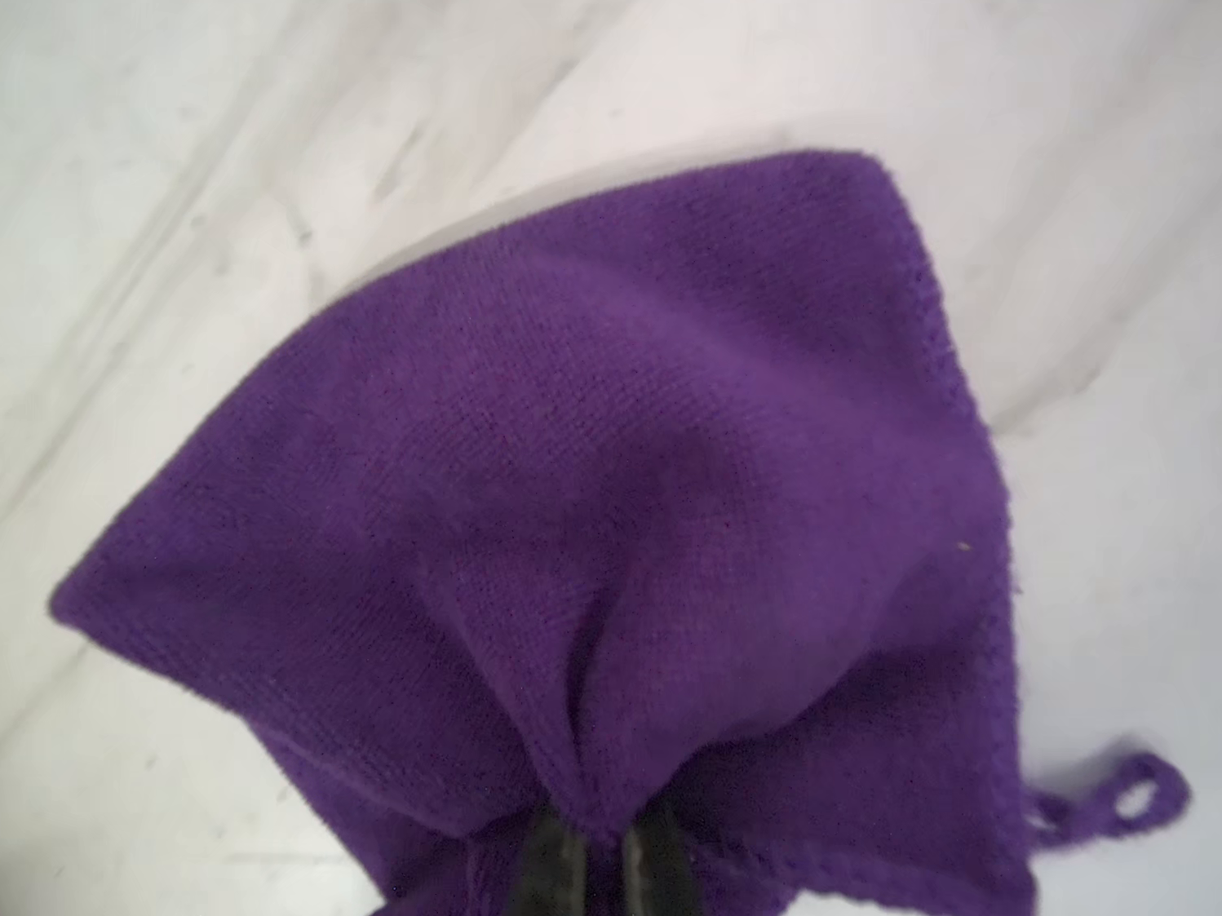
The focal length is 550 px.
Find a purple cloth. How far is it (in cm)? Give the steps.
Pixel: (573, 539)
Edge pixels: (64, 622), (1005, 532)
Apparent span = sqrt((1005 - 64)**2 + (622 - 532)**2) = 945 px
Actual span ~ 15.5 cm
Depth = focal length * actual span / apparent span = 550 * 15.5 / 945 = 9.0 cm
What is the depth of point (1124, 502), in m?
0.090
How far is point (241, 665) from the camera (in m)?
0.092
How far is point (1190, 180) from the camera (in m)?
0.086
